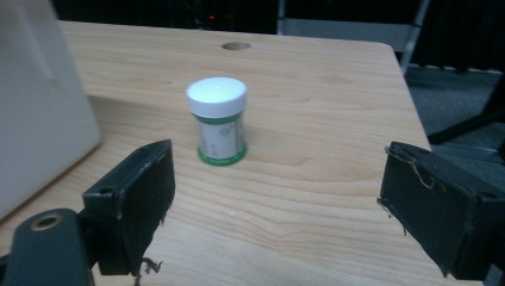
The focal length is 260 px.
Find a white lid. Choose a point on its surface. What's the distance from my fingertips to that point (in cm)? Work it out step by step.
Where the fingertips would meet: pixel (272, 157), depth: about 11.2 cm
White lid: pixel (216, 93), depth: about 17.3 cm
Ahead = object depth - fingertip depth = 17.3 - 11.2 = 6.1 cm
Right of the fingertips: about -3.3 cm
Down from the fingertips: about -3.9 cm
Total distance = sqrt(ahead^2 + right^2 + down^2) = sqrt(6.1^2 + (-3.3)^2 + (-3.9)^2) = 8.0 cm
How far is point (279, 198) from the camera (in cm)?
17.2
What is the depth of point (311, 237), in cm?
14.8
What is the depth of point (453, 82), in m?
1.747
